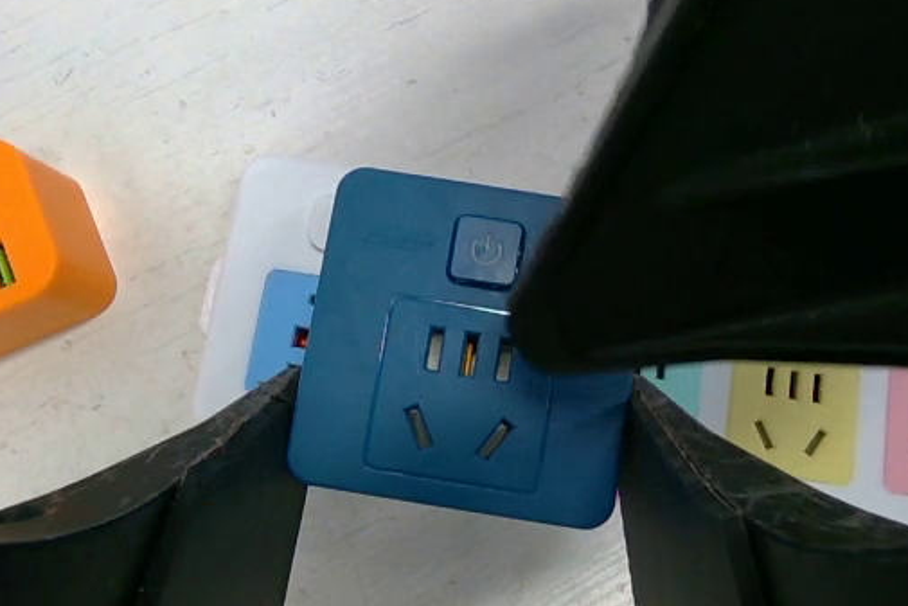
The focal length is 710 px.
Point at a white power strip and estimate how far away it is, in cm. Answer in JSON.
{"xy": [281, 218], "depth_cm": 21.5}
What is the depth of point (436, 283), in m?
0.129
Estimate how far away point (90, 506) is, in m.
0.078
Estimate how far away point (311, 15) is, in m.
0.234
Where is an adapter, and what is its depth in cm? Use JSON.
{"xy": [421, 407], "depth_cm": 12.5}
